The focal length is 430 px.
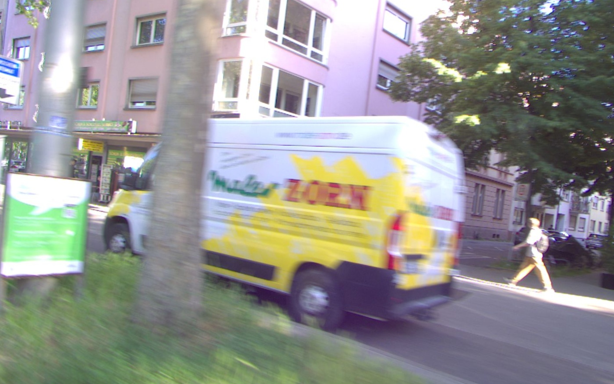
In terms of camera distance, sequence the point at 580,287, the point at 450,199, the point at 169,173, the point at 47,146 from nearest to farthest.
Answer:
the point at 169,173, the point at 47,146, the point at 450,199, the point at 580,287

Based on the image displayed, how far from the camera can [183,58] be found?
3689mm

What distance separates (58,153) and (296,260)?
256cm

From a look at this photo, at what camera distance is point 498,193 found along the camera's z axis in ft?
106

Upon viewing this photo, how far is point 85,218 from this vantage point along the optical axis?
4.35m

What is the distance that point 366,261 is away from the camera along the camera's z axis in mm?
4486

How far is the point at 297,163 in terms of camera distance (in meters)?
5.25

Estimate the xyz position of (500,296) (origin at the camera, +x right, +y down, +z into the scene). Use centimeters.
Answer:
(421, 217, 897)

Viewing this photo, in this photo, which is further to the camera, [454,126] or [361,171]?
[454,126]

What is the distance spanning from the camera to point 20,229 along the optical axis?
159 inches

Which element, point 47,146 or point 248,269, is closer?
point 47,146

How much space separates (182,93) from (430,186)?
2862 mm

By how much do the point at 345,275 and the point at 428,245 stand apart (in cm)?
111

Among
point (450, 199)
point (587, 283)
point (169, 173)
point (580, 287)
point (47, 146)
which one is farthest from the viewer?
point (587, 283)

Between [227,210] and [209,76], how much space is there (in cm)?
240

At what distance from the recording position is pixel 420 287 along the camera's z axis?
4.95 m

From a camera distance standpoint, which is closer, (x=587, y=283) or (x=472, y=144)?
(x=587, y=283)

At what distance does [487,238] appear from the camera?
31.1 m

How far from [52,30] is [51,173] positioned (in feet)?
4.03

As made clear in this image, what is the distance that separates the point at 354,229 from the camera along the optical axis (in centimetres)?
464

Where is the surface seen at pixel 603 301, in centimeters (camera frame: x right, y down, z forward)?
(689, 245, 940)

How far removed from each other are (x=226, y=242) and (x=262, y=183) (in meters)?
0.93

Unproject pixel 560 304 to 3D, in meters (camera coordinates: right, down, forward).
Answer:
(5.56, 2.35, 8.94)
